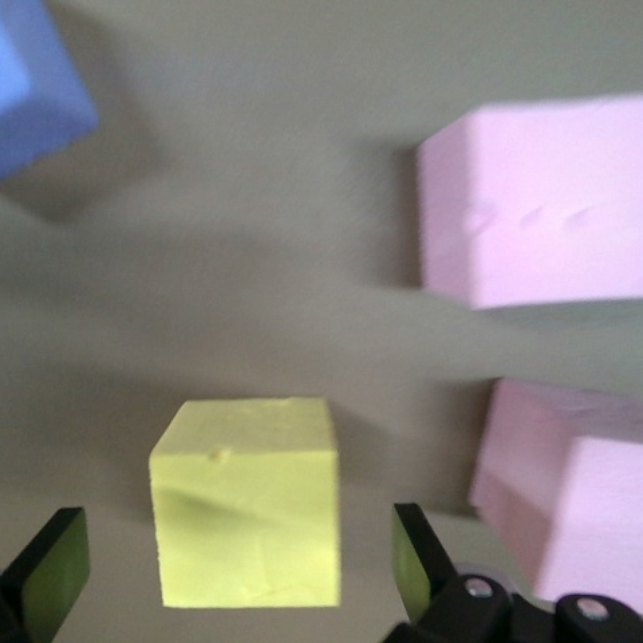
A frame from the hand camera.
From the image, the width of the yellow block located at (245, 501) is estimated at 6.3cm.
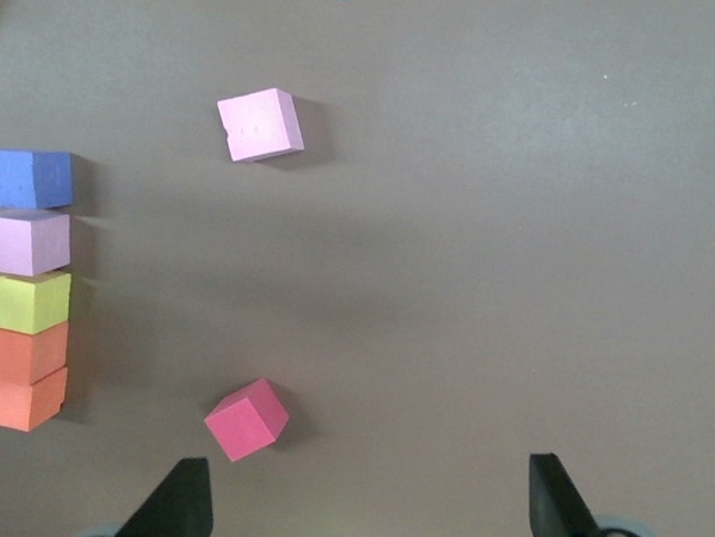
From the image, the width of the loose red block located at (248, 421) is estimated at 8.1cm.
